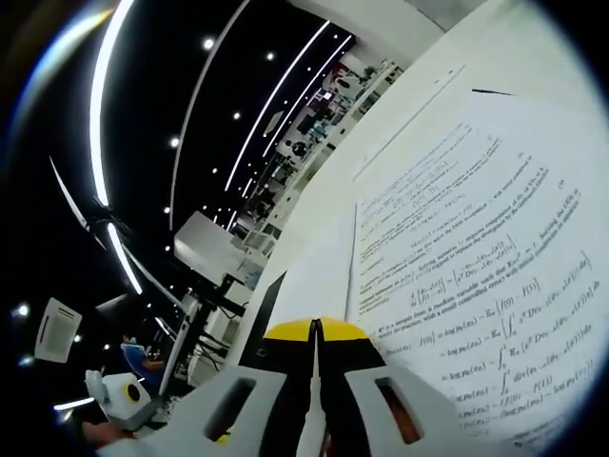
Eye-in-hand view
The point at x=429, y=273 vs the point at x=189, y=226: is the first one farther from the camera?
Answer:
Nope.
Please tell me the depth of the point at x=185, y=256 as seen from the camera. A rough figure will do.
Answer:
418 centimetres.
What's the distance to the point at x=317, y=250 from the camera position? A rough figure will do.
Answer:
28 centimetres.
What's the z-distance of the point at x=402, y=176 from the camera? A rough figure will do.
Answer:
17 centimetres.
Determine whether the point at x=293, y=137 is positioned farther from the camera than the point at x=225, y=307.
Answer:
Yep.
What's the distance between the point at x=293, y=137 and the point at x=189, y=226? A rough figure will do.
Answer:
374 centimetres.
